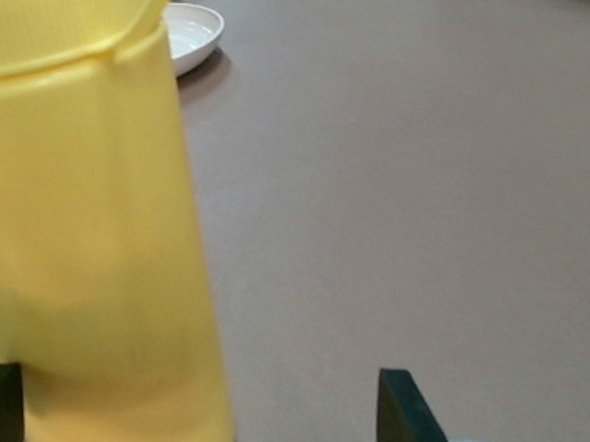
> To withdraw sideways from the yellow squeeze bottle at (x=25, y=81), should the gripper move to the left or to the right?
right
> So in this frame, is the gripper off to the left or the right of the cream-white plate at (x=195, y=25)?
right
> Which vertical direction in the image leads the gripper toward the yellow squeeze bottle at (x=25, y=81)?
up
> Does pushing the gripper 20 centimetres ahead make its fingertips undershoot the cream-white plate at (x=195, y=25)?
yes
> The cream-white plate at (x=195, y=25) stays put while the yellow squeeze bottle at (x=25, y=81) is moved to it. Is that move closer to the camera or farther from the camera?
farther
